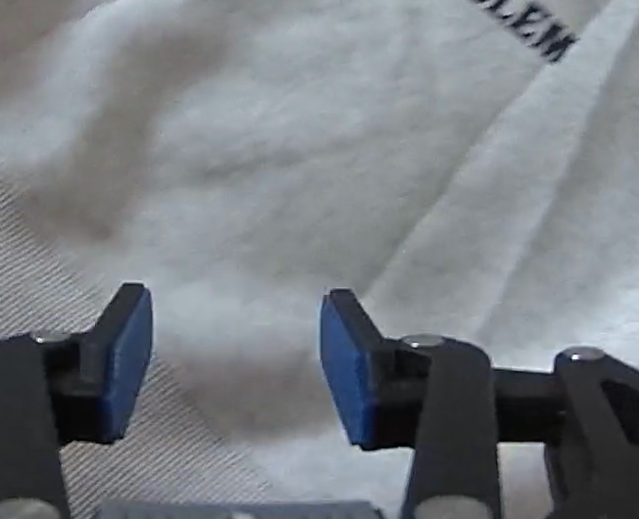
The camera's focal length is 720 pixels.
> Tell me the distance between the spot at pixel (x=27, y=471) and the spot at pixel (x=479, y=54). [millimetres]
252 millimetres
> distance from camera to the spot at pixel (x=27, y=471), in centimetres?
6.6 centimetres
